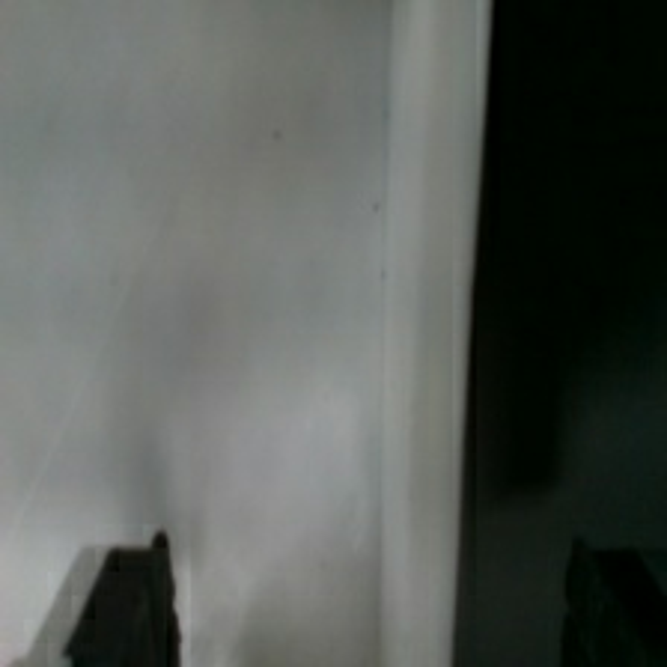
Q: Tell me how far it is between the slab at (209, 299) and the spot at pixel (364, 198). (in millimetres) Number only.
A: 29
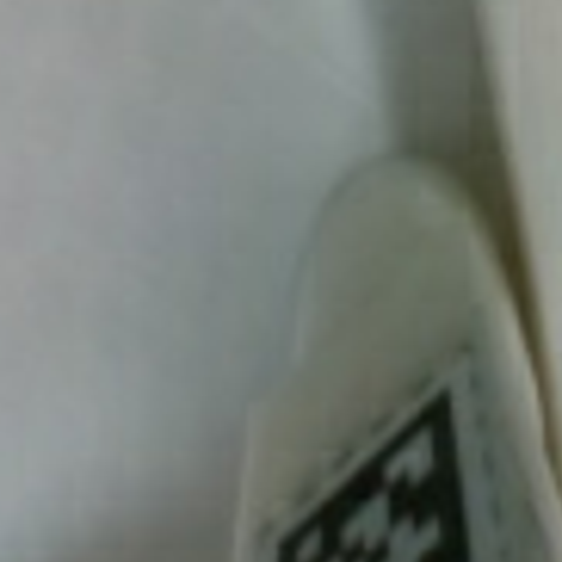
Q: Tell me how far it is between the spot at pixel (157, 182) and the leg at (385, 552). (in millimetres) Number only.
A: 67
